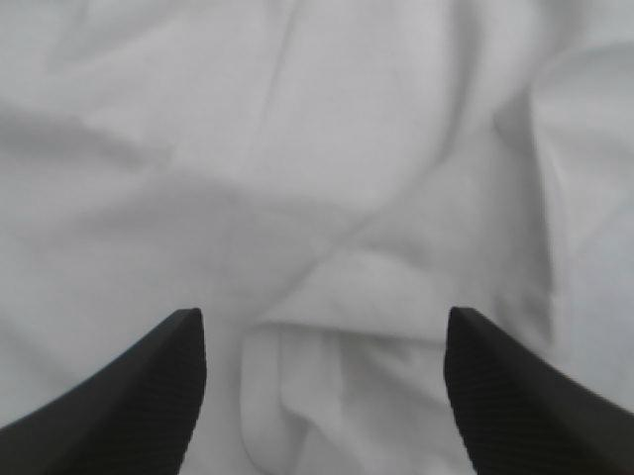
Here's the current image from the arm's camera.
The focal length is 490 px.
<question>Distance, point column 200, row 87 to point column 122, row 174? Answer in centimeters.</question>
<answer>5 centimeters</answer>
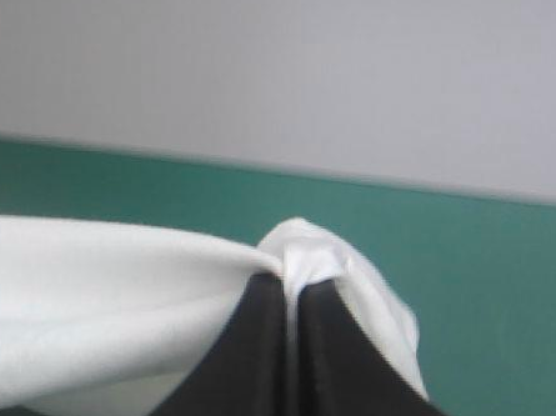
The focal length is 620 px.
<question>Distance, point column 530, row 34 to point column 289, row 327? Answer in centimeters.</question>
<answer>63 centimeters</answer>
